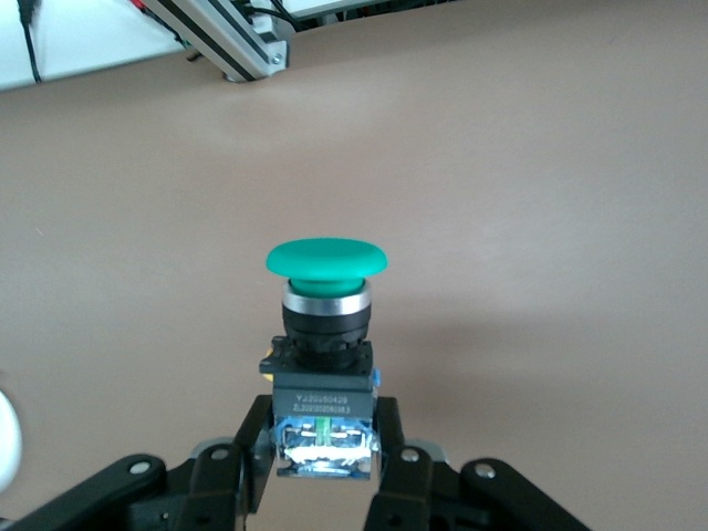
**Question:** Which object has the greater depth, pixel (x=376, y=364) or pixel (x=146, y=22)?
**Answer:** pixel (x=146, y=22)

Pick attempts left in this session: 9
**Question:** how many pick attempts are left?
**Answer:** There are 9 pick attempts left in this session.

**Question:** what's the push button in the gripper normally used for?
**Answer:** It is pressed by hand to start or trigger a machine or circuit.

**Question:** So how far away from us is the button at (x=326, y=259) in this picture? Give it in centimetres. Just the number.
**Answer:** 13.2

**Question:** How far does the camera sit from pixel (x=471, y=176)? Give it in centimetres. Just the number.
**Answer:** 41.4

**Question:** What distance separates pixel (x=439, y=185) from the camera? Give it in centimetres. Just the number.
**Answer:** 42.2

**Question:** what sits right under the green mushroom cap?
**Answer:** A shiny silver ring is right under the green cap.

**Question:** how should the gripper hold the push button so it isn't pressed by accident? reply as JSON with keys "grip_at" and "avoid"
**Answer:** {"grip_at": "sides of the lower housing", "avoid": "pushing down on the cap"}

